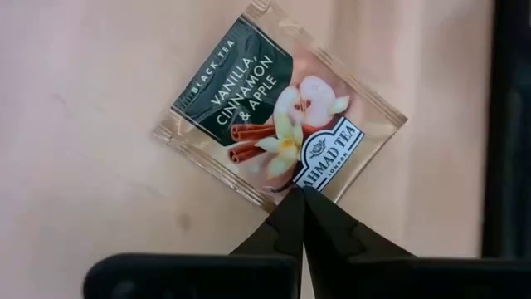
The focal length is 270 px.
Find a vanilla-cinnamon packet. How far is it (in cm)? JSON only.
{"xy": [275, 120], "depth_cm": 9.6}
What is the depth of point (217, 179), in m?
0.092
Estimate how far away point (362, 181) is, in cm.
9.8
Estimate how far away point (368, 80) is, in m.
0.100
